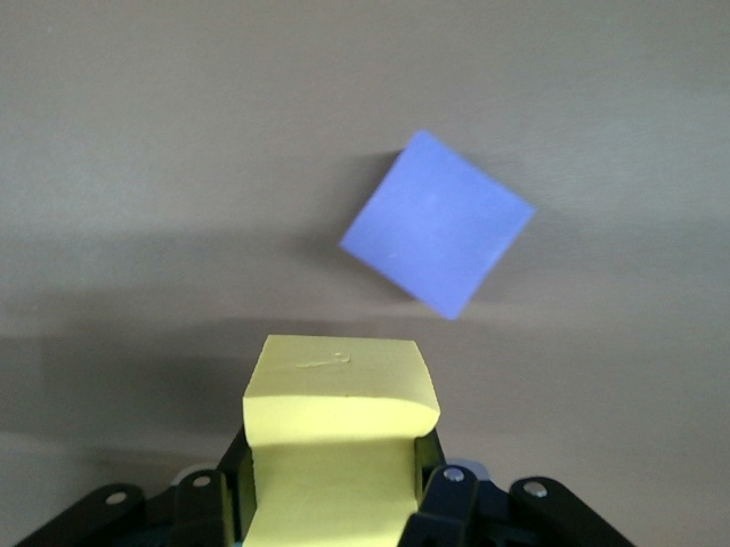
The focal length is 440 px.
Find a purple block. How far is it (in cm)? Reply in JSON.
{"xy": [437, 225], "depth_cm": 18.8}
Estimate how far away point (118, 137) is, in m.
0.245
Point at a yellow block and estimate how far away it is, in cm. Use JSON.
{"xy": [338, 407], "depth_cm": 13.4}
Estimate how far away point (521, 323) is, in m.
0.254
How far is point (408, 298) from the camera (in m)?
0.253
